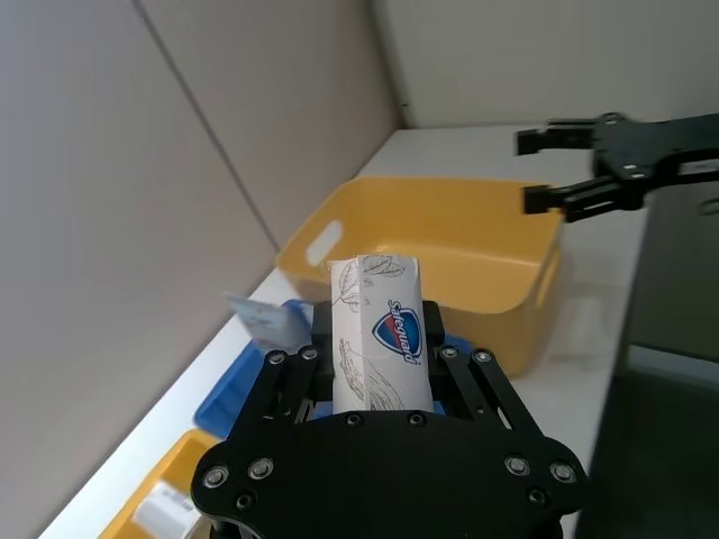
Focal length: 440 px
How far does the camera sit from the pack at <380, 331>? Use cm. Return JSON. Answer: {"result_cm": 14.6}
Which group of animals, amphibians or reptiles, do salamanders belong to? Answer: Salamanders belong to the amphibians.
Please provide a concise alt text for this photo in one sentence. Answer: A gripper holds a Safeguard package in front of plastic containers resting on a white surface.
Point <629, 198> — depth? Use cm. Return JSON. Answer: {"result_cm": 28.1}
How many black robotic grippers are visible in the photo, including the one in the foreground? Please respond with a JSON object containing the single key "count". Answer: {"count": 2}
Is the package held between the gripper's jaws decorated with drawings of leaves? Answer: Yes, the package bears line drawings of leaves.
